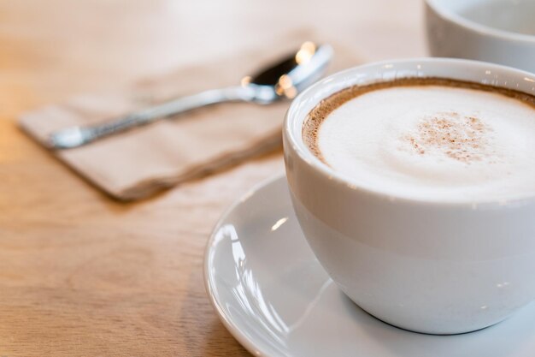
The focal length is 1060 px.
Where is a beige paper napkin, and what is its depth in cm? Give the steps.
Position in the image: (179, 133)
Edge pixels: (58, 157), (358, 62)
Size in the image = sqrt((358 - 58)^2 + (157 - 62)^2) = 315 px
True size: about 14.4 cm
Distance from the camera = focal length * true size / size in the image = 1060 * 14.4 / 315 = 48.5 cm
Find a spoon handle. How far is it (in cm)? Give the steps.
Position in the image: (146, 116)
Edge pixels: (49, 144), (252, 89)
Size in the image = sqrt((252 - 49)^2 + (144 - 89)^2) = 210 px
True size: about 9.8 cm
Distance from the camera = focal length * true size / size in the image = 1060 * 9.8 / 210 = 49.5 cm
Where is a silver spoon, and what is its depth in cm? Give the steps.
Position in the image: (248, 91)
Edge pixels: (48, 145), (330, 60)
Size in the image = sqrt((330 - 48)^2 + (145 - 60)^2) = 295 px
True size: about 14.5 cm
Distance from the camera = focal length * true size / size in the image = 1060 * 14.5 / 295 = 52.1 cm
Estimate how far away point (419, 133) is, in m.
0.371
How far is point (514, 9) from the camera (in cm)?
50.0
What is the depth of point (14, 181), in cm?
45.6
